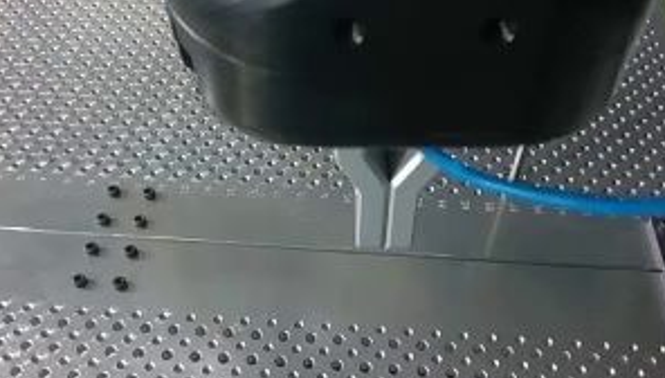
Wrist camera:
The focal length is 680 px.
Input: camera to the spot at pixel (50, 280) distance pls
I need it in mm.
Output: 520
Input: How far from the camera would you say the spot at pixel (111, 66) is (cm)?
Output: 68.9
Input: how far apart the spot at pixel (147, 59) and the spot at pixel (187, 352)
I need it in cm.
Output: 33.9
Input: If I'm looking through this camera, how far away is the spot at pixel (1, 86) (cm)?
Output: 66.6
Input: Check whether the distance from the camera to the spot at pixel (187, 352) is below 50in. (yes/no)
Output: Yes
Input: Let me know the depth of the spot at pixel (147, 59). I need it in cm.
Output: 69.7
